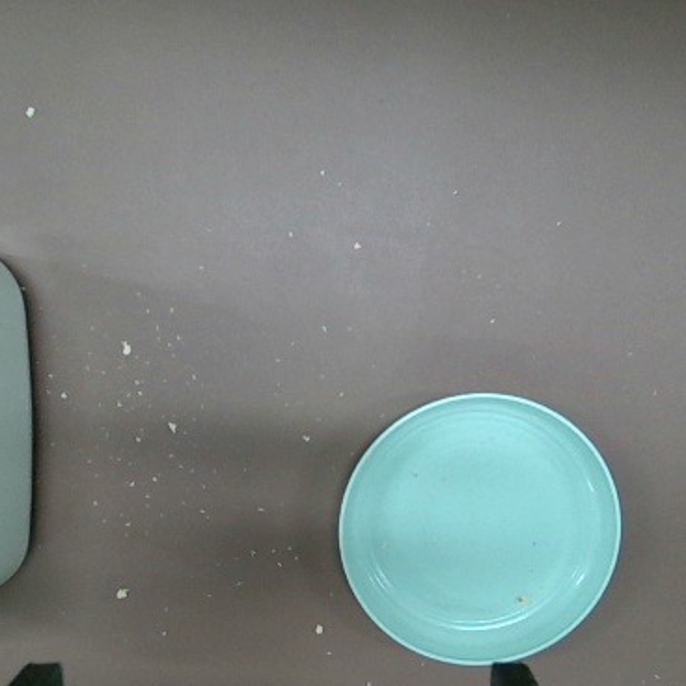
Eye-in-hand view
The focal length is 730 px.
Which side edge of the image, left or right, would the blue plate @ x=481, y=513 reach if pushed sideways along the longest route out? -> left
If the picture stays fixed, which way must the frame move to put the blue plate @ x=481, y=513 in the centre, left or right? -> right
